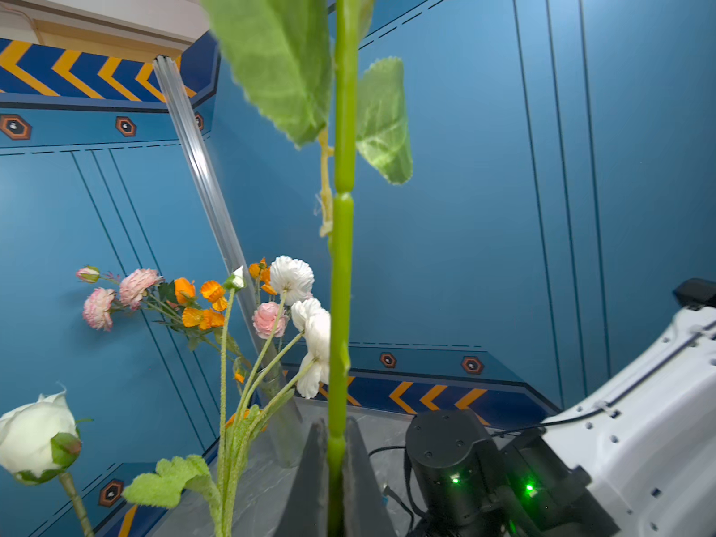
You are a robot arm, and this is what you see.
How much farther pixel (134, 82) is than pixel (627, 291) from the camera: 0.167 m.
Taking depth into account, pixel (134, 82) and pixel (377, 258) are 0.711 m apart.
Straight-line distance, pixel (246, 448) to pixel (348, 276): 0.247 m.
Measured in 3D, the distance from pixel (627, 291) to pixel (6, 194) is 1.059 m.
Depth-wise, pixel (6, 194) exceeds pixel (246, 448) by 0.232 m.
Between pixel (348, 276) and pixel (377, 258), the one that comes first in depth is pixel (348, 276).
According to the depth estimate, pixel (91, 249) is 0.583 m from the camera.
